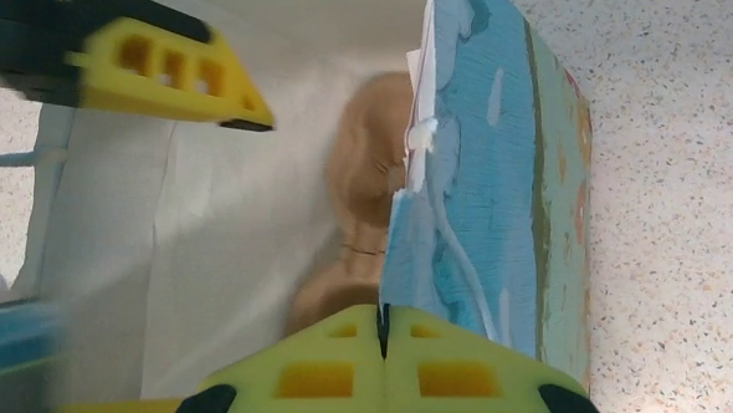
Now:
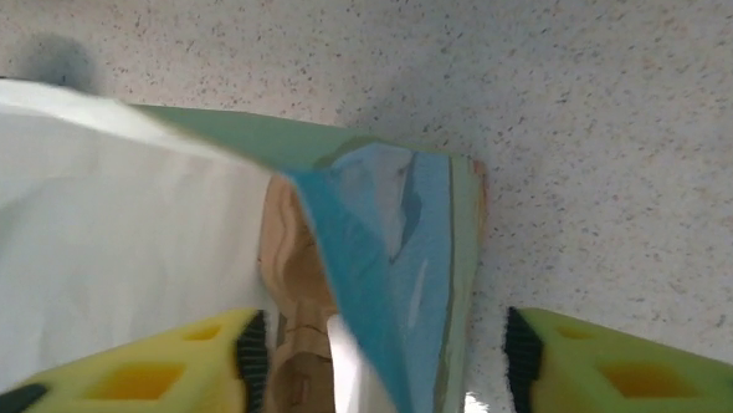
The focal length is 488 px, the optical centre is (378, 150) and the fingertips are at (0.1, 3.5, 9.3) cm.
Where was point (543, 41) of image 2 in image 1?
out of view
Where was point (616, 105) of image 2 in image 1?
[696, 28]
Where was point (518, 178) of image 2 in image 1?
[615, 105]
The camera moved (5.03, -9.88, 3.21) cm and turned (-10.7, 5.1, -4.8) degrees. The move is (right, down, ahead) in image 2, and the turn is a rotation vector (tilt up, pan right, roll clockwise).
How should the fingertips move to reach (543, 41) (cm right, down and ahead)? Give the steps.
Same point in image 1: out of view, so can't triangulate
Estimated depth ≈ 30.4 cm
Right of the camera = (x − centre x) × depth / focal length = (543 − 378) × 30.4 / 488 = 10.3 cm
Down from the camera = (y − centre y) × depth / focal length = (41 − 150) × 30.4 / 488 = -6.8 cm
Offset = (right, down, depth) − fingertips = (10.3, -6.8, 30.4) − (0.1, 3.5, 9.3) = (10.2, -10.3, 21.1) cm
If I closed now, would that point be between the fingertips? no
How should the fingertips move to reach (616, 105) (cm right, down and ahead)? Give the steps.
Same point in image 1: (696, 28)
Lens distortion: small
Without the rotation = (696, 28) rotated by (10.7, -5.1, 4.8) degrees = (667, -39)
Shift in y = -39 − 105 = -144 px
Pixels from centre = -39 − 150 = -189 px
Depth = (focal length × move down − pixels from centre × move ahead) / shift = (488 × (-9.88) − (-189) × 3.21) / (-144) = (-4821.44 − (-606.69)) / (-144) = -4214.75 / (-144) = 29.3 cm
Right of the camera ≈ 14.4 cm
Down from the camera ≈ -2.7 cm
Offset = (right, down, depth) − fingertips = (14.4, -2.7, 29.3) − (0.1, 3.5, 9.3) = (14.3, -6.2, 20.0) cm
If I closed now, would that point be between the fingertips? no
